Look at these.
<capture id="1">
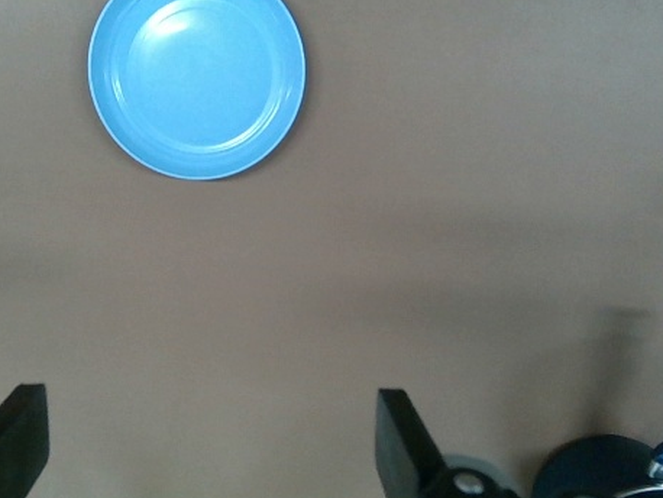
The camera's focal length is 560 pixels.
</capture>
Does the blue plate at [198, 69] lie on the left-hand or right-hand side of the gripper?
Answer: left
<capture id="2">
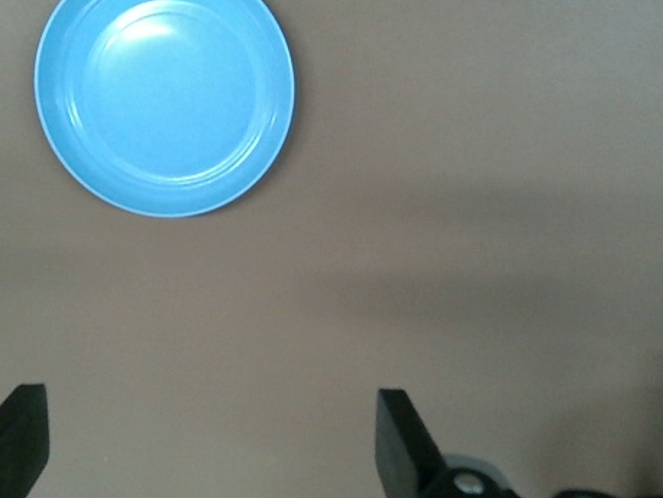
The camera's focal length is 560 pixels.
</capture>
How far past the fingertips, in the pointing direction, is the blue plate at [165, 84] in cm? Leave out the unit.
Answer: 29.4
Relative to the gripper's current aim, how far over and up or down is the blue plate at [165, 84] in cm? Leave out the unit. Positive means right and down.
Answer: [-5.6, -11.6]
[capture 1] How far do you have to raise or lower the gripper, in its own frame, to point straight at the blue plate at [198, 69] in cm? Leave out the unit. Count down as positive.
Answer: -13.8
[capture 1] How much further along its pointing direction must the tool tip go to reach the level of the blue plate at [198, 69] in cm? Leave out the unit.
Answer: 38.2
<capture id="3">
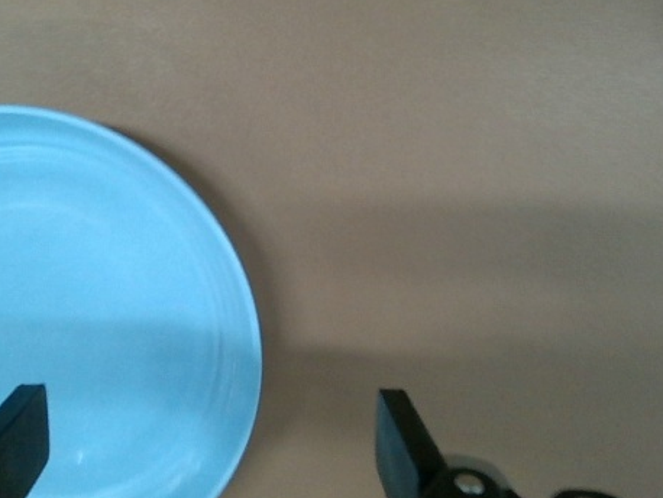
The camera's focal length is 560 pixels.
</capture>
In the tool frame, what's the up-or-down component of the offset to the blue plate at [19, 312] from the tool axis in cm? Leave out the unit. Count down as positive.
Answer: -0.3
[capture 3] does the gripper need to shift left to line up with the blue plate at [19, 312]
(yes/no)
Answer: yes
